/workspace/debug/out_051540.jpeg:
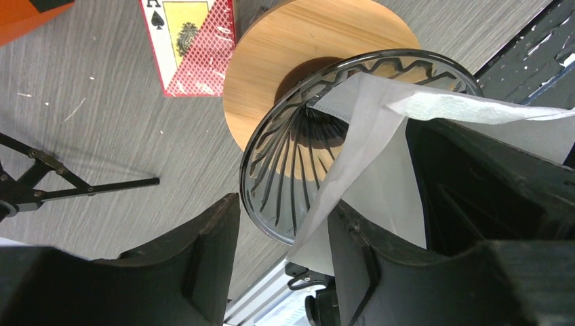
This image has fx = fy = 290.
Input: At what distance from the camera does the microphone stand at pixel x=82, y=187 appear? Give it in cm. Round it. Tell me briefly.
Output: Roughly 29 centimeters.
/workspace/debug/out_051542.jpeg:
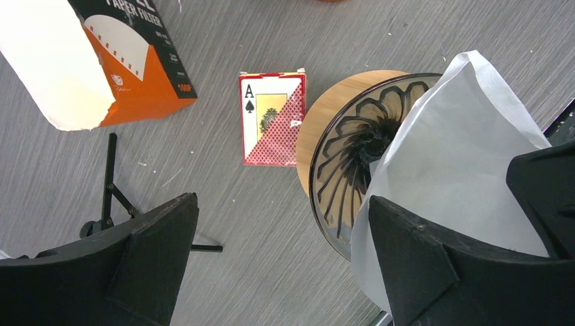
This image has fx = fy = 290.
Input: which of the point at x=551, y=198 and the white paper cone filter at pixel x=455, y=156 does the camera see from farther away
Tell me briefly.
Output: Probably the white paper cone filter at pixel x=455, y=156.
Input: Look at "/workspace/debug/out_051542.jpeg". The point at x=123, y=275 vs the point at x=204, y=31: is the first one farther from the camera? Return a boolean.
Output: false
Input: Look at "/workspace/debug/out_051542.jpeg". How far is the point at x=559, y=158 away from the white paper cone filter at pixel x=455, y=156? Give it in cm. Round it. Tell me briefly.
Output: Best guess: 4 centimeters.
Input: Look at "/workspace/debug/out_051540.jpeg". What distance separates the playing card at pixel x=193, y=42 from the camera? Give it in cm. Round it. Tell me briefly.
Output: Somewhere near 22 centimeters.
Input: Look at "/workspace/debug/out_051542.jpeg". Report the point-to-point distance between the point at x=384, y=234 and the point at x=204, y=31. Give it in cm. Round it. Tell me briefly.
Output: Just about 28 centimeters.
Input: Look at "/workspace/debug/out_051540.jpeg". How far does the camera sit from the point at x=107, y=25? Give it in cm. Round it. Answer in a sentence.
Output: I'd say 23 centimeters.
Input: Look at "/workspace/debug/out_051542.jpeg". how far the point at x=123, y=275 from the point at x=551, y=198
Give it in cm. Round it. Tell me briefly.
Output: Roughly 14 centimeters in a straight line.
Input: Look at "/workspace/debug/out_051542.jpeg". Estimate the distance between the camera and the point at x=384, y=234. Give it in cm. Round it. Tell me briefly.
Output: Maybe 13 centimeters.
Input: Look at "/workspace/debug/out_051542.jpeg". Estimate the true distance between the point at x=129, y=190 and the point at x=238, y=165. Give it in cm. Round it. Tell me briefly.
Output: About 15 centimeters, straight-line.
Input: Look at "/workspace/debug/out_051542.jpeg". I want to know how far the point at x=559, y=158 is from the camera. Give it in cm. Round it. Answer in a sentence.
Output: Its depth is about 10 centimeters.
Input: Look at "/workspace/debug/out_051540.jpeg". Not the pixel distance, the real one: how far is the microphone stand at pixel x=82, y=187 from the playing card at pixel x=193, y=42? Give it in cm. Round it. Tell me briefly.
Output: 19 centimeters
